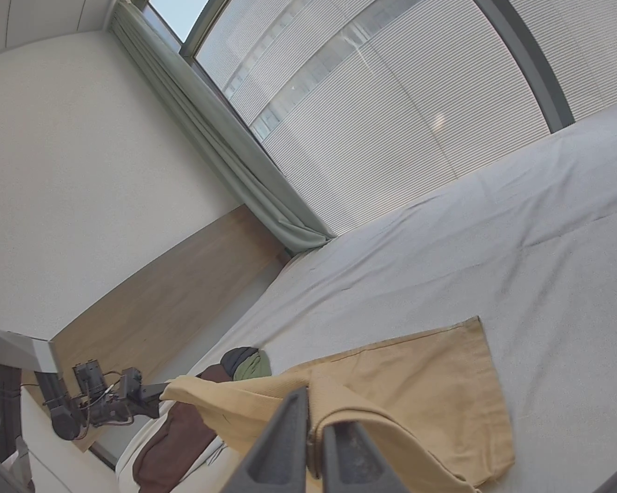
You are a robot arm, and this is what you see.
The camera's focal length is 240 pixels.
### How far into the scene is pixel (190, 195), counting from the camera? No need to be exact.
About 1.29 m from the camera.

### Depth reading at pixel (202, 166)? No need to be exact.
Close to 1.40 m.

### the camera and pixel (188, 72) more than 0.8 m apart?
Yes.

